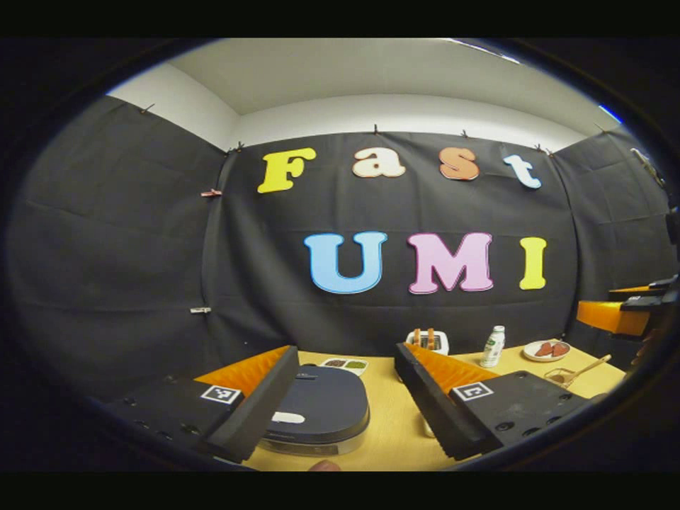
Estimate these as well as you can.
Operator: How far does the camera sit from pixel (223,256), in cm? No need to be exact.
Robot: 100 cm.
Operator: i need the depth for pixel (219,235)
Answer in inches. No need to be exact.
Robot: 40 in.
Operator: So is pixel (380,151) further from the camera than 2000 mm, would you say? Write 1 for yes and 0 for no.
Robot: 0
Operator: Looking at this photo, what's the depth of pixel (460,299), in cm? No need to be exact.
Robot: 82 cm.
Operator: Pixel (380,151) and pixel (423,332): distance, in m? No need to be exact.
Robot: 0.91 m.
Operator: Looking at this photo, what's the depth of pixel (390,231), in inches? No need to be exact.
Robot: 37 in.
